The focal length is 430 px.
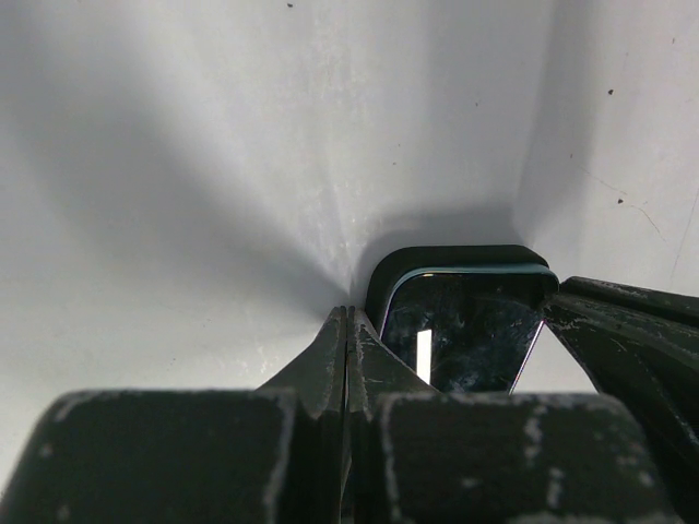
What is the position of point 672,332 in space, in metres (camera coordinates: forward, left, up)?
(0.118, -0.091, -0.020)

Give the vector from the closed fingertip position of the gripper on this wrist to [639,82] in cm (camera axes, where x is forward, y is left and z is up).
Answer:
(0.0, -10.5, 8.1)

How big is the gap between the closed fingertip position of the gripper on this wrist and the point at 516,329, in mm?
64

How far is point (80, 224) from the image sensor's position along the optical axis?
0.350 feet

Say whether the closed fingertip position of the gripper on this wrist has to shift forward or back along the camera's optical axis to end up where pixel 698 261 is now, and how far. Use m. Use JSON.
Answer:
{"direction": "forward", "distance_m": 0.070}

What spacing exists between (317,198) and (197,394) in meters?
0.096

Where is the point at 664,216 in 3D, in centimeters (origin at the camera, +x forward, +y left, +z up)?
(19.1, -14.4, 2.0)

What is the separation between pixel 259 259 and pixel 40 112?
0.062 metres

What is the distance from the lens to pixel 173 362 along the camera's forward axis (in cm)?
13.4

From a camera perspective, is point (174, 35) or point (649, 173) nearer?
point (174, 35)

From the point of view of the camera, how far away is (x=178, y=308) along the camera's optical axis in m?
0.127

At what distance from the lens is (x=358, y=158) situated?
0.410 ft

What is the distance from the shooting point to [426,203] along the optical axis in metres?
0.140

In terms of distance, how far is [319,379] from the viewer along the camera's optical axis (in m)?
0.085

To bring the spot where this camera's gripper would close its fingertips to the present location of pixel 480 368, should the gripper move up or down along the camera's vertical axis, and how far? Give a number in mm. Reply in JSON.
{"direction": "down", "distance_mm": 23}

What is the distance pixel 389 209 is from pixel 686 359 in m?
0.093

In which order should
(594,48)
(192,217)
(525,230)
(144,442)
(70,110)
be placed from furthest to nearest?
1. (525,230)
2. (594,48)
3. (192,217)
4. (70,110)
5. (144,442)

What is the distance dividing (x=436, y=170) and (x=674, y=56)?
0.099 metres

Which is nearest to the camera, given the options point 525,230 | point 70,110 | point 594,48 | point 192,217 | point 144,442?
point 144,442

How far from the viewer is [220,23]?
0.321ft

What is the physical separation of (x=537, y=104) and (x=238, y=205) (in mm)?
101

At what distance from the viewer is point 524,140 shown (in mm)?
143

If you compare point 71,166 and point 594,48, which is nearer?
point 71,166

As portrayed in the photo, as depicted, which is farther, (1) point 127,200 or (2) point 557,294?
(2) point 557,294

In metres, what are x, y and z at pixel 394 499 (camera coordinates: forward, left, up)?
(0.031, -0.003, -0.018)

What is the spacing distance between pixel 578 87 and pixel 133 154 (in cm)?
13.8

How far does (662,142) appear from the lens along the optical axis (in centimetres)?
16.8
